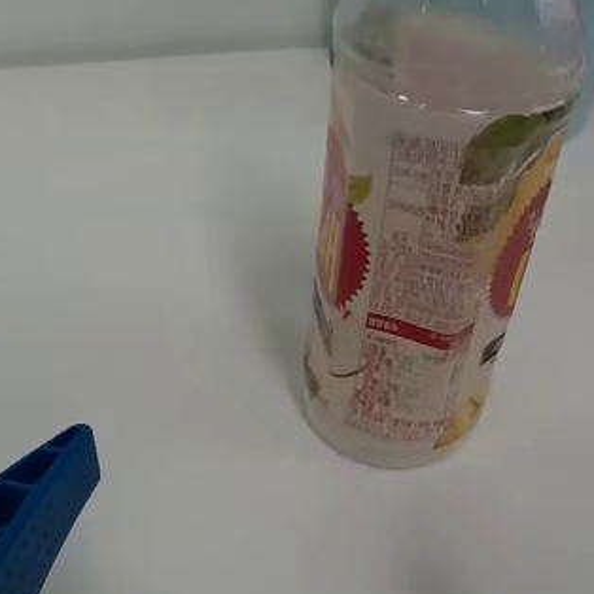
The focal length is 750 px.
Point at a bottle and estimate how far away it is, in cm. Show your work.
Pixel: (439, 169)
Opposite edges: (329, 105), (567, 126)
Size in pixels = √((567 − 329)² + (126 − 105)²) = 239 px
Physical size ≈ 6.3 cm
Distance = focal length × physical size ÷ size in pixels = 750 × 6.3 ÷ 239 = 19.8 cm
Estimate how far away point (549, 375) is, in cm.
29.5
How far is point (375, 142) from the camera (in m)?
0.187
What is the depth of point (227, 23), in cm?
49.0
